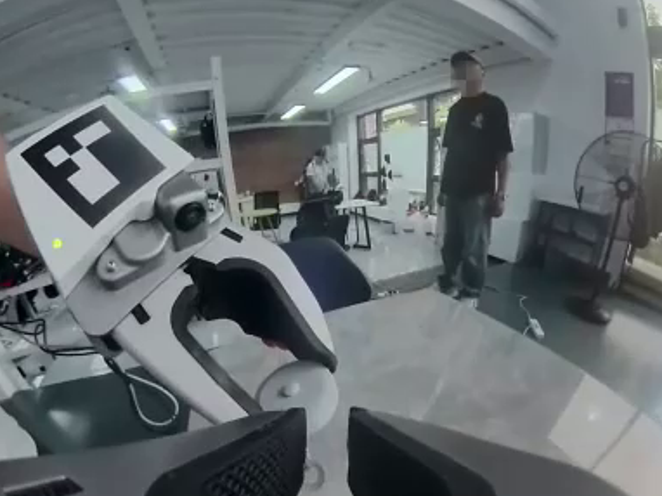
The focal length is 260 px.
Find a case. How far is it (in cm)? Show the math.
Position in the image: (293, 389)
Edges: (268, 375), (335, 408)
Size in the image = √((335 - 268)² + (408 - 375)²) = 75 px
Physical size ≈ 4.4 cm
Depth = focal length × physical size / size in the image = 260 × 4.4 / 75 = 15.3 cm
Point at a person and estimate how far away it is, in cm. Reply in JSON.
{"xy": [472, 174], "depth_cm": 145.2}
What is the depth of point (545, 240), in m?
2.468
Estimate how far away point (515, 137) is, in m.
2.333
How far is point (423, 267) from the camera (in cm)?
318.7
